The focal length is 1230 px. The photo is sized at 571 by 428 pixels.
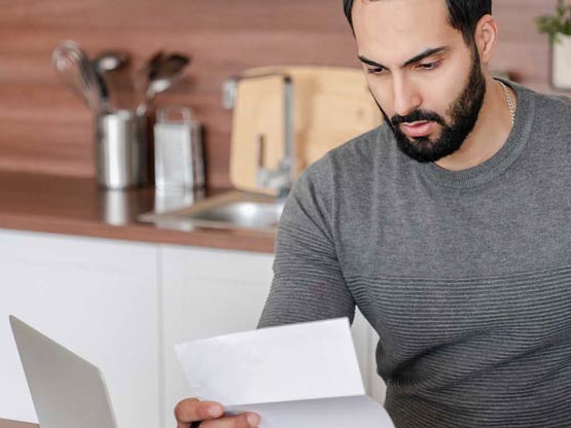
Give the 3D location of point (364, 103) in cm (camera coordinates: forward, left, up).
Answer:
(285, -18, 26)

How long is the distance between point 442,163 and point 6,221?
4.63 feet

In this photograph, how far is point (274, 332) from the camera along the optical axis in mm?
1259

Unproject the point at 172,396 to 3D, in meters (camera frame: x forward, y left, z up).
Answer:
(2.66, 0.24, -0.39)

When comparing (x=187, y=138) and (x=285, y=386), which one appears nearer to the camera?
(x=285, y=386)

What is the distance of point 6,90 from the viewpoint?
11.2 ft

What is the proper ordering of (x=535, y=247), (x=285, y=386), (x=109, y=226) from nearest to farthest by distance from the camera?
(x=285, y=386) < (x=535, y=247) < (x=109, y=226)

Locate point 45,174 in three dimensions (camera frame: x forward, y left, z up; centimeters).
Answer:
(337, 65, 11)

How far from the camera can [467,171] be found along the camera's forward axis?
160cm

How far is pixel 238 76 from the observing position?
306cm

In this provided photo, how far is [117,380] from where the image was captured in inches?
107

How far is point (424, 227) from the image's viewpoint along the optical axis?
64.0 inches

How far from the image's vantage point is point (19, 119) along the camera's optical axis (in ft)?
11.2

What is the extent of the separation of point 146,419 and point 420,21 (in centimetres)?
148

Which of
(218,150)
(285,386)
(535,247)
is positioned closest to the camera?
(285,386)

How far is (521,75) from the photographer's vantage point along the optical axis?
108 inches

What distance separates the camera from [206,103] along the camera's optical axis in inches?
123

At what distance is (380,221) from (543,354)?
0.91 feet

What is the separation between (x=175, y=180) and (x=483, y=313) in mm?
1630

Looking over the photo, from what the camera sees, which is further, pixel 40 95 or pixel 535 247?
pixel 40 95

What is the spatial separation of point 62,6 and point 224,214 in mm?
764

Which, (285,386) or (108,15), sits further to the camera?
(108,15)

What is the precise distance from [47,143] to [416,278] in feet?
6.41
